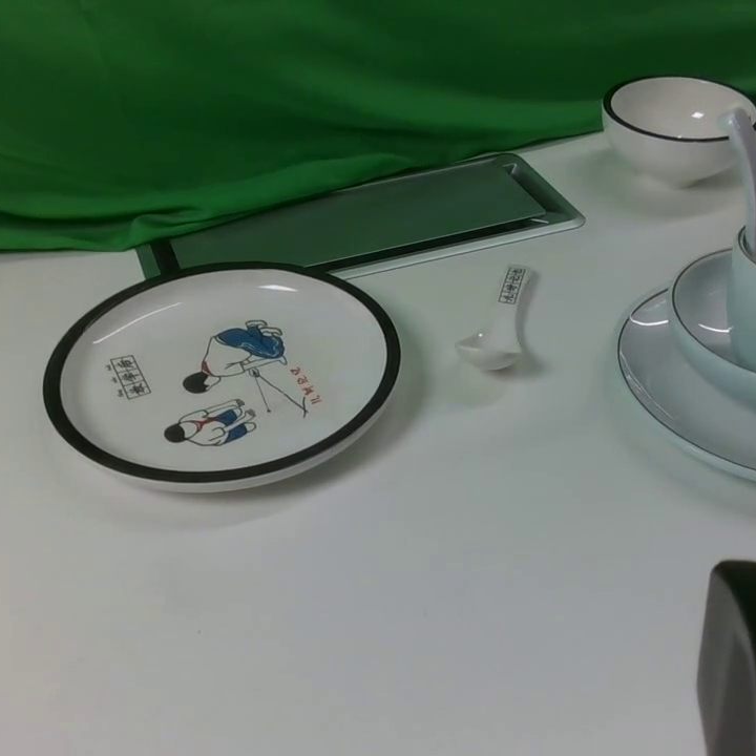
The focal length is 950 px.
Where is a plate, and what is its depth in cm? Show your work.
Location: (224, 374)
Opposite edges: (44, 403), (401, 352)
Size in the image = √((401 − 44)² + (403 − 352)²) = 361 px
Actual size ≈ 18.7 cm
Distance from the camera = focal length × actual size / size in the image = 950 × 18.7 / 361 = 49.2 cm
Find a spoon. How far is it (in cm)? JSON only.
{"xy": [732, 122], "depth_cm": 47.1}
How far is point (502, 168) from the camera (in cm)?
72.7
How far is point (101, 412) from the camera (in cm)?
50.6
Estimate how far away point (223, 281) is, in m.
0.582
